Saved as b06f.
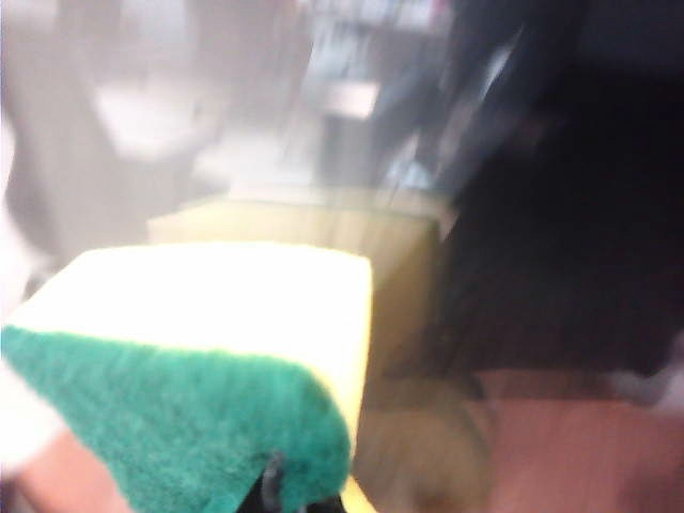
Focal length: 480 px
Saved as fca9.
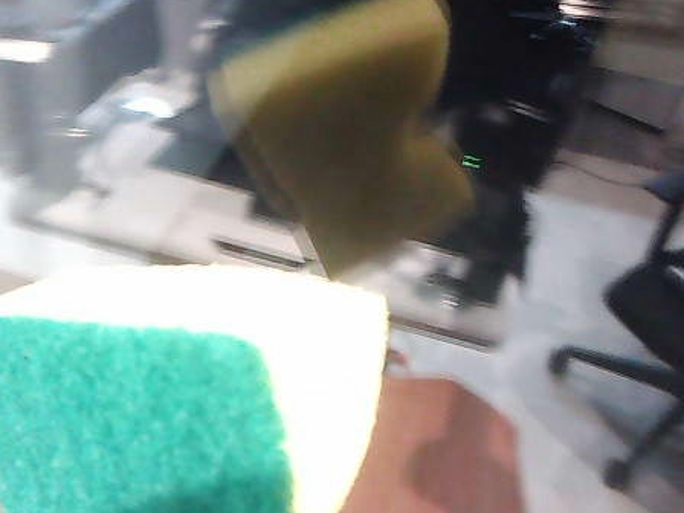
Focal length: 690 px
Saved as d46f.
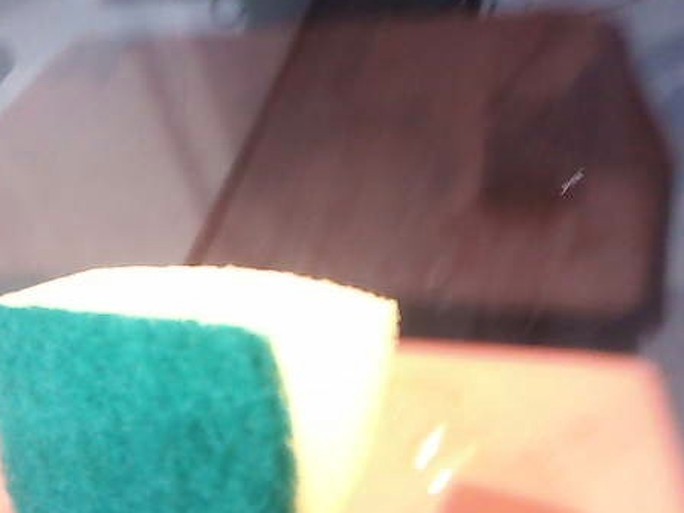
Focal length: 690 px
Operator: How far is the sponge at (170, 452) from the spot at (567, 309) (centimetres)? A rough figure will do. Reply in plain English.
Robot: 47 centimetres
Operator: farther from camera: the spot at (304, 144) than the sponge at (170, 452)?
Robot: Yes
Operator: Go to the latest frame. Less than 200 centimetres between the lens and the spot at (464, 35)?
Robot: Yes
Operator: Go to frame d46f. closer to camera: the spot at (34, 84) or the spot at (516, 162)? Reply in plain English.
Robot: It's the spot at (516, 162).
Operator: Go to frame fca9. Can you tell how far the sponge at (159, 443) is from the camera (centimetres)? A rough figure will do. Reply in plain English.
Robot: Maybe 9 centimetres.
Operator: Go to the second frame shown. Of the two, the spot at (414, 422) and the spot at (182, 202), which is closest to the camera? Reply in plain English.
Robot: Closer: the spot at (414, 422)
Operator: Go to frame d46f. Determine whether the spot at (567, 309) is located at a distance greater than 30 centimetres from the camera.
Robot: Yes
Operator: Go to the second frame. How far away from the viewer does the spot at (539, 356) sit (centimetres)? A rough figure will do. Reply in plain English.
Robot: It's roughly 208 centimetres from the lens.
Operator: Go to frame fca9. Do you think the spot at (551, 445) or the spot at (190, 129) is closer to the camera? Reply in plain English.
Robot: The spot at (190, 129) is nearer the lens.
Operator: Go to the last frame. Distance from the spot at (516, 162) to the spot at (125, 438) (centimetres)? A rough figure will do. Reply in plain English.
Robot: Looks like 60 centimetres.
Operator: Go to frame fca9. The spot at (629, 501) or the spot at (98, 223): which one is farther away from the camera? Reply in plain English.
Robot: Probably the spot at (629, 501).
